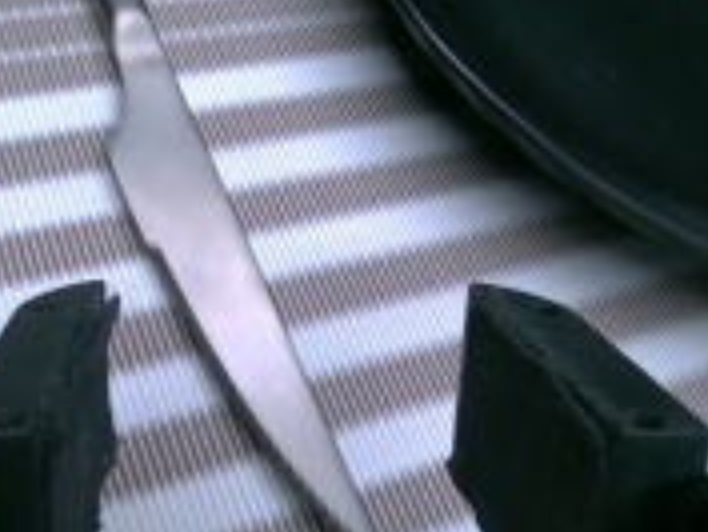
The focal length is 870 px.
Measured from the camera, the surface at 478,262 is 195 millimeters away.
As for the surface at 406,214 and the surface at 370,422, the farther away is the surface at 406,214.
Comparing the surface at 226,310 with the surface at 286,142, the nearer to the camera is the surface at 226,310.
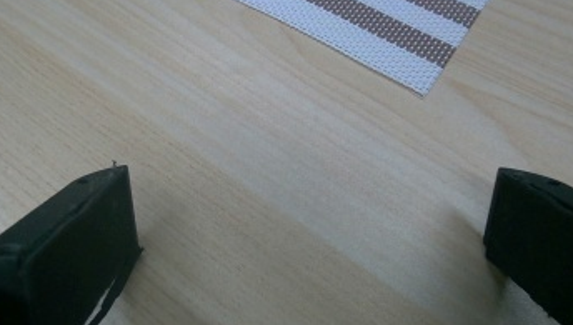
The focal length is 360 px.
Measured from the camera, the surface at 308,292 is 93 millimeters away.
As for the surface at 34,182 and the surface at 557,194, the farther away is the surface at 34,182.
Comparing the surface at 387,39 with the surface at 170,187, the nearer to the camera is the surface at 170,187.
